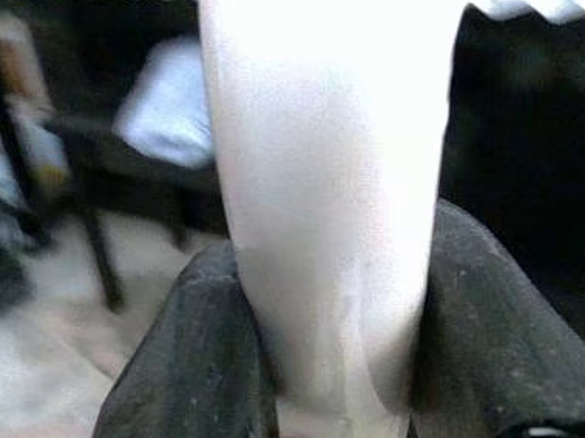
Q: What's the depth to the spot at 270,201? (in centimetres)
A: 6.4 centimeters.
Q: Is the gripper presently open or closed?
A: Closed around an object
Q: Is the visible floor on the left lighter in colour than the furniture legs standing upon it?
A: Yes, it is lighter.
Q: Estimate the distance between the camera and the spot at 329,168. (in centimetres)
A: 6.1 centimeters.
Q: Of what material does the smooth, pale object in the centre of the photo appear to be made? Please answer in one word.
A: Plastic
Q: What's the distance from my viewpoint to the spot at 156,99? (in centimetres)
A: 90.8 centimeters.
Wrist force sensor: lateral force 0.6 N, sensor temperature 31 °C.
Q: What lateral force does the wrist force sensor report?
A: The wrist force sensor reports a lateral force of 0.6 N.
